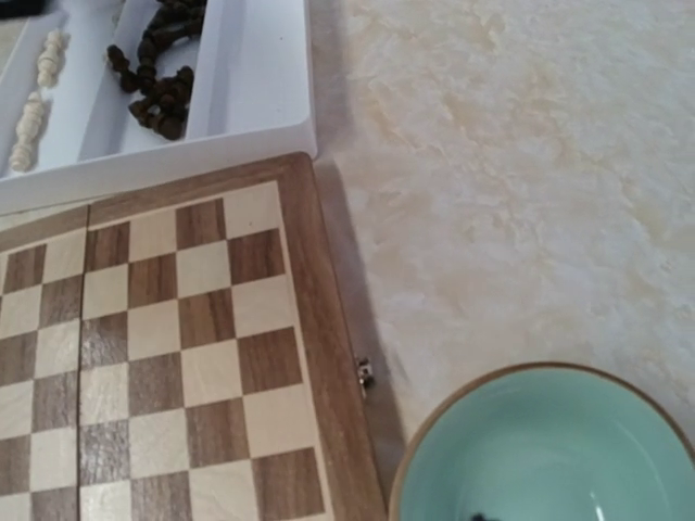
Prompt: Looking at this photo, is pixel (480, 211) or pixel (407, 58) farther from where the picture was taken?
Response: pixel (407, 58)

Prompt: Nearer to camera: pixel (87, 37), or pixel (14, 127)?
Response: pixel (14, 127)

Prompt: Give me the direct distance from pixel (377, 26) to pixel (24, 415).
Response: approx. 37.4 cm

Prompt: how far away is pixel (270, 426) from the camera in this shot
Response: approx. 25.0 cm

Prompt: Between pixel (24, 415) and pixel (377, 26), which is nearer the lens?
Response: pixel (24, 415)

Prompt: Let me check the distance from pixel (407, 58) to pixel (270, 426).
Response: approx. 28.9 cm

